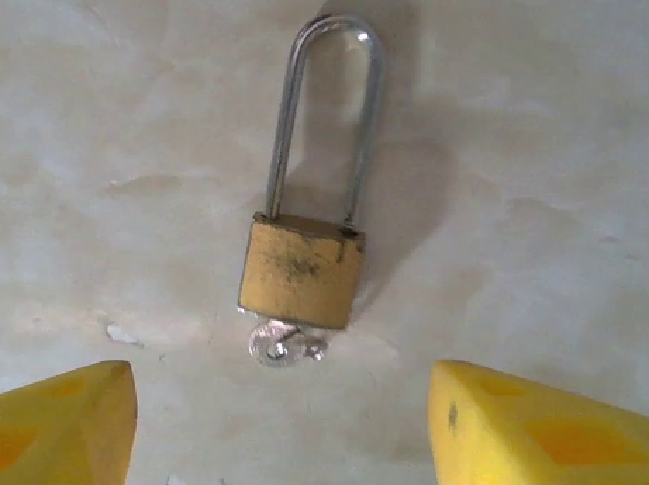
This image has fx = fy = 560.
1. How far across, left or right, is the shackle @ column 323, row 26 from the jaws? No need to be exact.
right by 1 cm
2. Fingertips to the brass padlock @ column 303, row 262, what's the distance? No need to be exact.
5 cm
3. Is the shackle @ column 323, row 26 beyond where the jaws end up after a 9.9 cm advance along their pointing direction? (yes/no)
no
